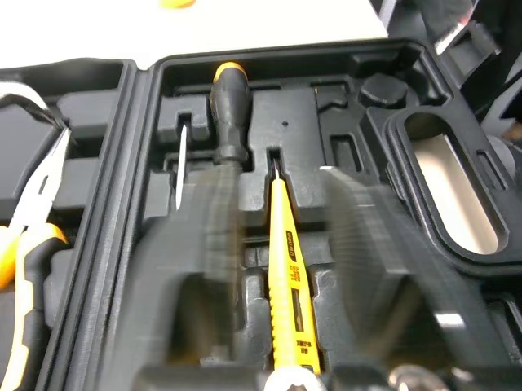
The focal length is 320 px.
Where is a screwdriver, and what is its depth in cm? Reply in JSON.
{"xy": [290, 301], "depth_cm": 12.2}
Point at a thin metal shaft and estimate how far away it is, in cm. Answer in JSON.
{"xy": [182, 160], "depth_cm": 18.3}
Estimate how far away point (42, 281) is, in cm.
13.6
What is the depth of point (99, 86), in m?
0.219
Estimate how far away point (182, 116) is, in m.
0.196
